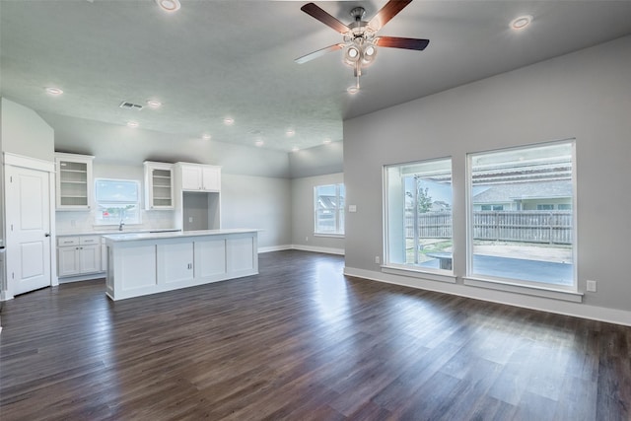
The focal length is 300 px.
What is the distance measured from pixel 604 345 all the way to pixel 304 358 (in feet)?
9.09

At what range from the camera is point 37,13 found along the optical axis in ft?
8.56

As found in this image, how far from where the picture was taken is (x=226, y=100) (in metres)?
4.69

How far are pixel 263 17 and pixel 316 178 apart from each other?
6.84 metres

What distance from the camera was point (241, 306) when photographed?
159 inches

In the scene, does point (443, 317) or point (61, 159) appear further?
point (61, 159)

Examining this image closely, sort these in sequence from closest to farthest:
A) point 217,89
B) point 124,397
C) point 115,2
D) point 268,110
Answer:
1. point 124,397
2. point 115,2
3. point 217,89
4. point 268,110

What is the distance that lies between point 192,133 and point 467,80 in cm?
544

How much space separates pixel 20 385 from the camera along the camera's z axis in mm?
2223

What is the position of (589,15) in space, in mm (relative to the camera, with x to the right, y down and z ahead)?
(2554, -1822, 2754)

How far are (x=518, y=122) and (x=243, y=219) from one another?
24.3 feet

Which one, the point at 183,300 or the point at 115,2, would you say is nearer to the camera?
the point at 115,2

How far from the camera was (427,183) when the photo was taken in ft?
16.6

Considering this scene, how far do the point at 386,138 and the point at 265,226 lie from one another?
560 cm

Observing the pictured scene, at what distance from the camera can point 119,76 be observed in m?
3.82

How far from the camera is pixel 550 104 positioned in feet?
11.8

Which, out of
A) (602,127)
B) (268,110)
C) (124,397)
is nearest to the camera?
(124,397)

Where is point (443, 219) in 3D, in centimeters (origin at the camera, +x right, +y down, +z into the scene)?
(209, 15, 483)

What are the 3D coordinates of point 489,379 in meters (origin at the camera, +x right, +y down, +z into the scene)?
(1.32, 1.28, 2.24)

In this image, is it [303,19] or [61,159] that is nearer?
[303,19]

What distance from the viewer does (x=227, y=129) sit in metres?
6.36

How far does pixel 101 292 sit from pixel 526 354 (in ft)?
19.3

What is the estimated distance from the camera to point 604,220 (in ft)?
10.8
